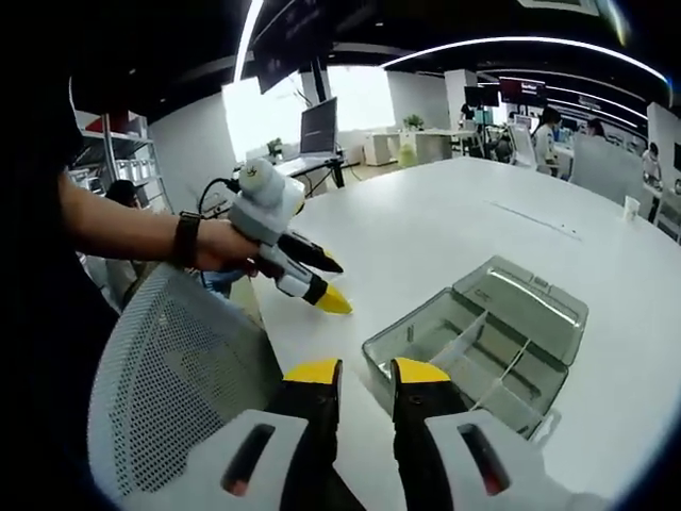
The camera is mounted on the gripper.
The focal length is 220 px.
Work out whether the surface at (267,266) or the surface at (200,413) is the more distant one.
the surface at (267,266)
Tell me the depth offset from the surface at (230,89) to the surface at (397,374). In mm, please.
about -2831 mm
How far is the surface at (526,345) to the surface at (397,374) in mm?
about 144 mm
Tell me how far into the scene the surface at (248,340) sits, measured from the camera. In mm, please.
about 249 mm
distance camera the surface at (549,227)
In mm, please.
about 370 mm
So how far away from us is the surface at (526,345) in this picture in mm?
about 146 mm
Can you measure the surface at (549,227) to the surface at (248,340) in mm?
about 616 mm
